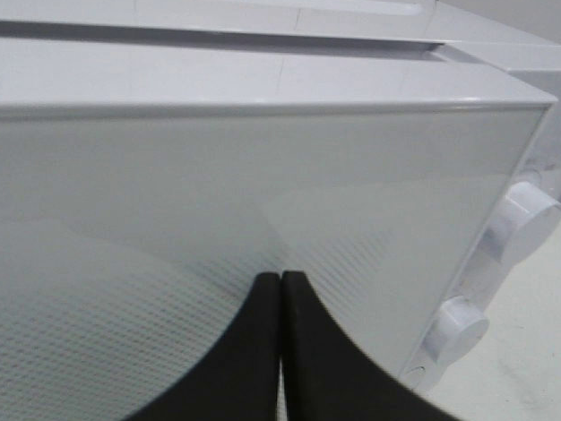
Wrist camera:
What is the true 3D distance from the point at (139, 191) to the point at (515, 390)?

43.4 centimetres.

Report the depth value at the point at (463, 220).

15.2 centimetres.

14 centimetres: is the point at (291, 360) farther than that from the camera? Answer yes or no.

No.

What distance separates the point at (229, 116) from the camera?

9.2 centimetres.

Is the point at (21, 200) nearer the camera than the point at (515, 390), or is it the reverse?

The point at (21, 200).

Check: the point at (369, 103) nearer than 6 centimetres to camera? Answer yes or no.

No.

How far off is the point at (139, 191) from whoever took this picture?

9.2 centimetres.

